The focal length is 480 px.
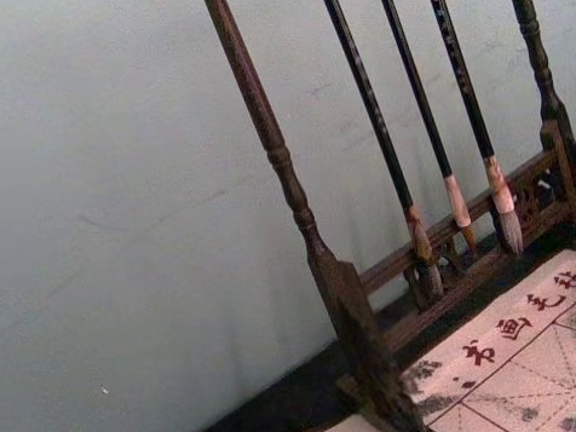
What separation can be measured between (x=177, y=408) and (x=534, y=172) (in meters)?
0.336

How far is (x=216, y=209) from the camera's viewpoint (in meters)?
0.369

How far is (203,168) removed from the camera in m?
0.359

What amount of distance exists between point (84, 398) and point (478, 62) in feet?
1.445

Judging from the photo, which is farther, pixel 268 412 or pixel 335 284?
pixel 268 412

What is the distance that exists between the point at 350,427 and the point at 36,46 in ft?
1.071

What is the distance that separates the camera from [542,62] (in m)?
0.314

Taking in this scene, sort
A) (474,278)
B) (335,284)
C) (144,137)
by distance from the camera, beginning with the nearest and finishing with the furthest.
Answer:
(335,284), (474,278), (144,137)

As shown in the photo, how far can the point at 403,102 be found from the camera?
1.366ft

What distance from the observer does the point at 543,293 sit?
33.5cm

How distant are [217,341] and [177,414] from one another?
0.067 m

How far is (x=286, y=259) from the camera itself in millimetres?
402

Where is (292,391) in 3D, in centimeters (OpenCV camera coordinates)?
(0.3, 13.6, 38.1)

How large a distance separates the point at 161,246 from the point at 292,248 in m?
0.107

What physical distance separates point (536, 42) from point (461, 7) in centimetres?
13.2

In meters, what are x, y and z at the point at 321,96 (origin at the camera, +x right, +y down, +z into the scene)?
(0.027, -0.098, 0.385)

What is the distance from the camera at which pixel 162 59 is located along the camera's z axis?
33.3 cm

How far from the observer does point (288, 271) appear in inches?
15.98

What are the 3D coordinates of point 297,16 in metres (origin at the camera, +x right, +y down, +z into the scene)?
(0.007, -0.156, 0.363)

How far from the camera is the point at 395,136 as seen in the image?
1.379 ft

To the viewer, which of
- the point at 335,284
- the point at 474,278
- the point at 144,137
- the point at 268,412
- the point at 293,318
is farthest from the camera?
the point at 293,318

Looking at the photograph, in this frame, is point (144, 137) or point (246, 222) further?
point (246, 222)

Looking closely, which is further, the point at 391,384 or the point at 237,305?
the point at 237,305
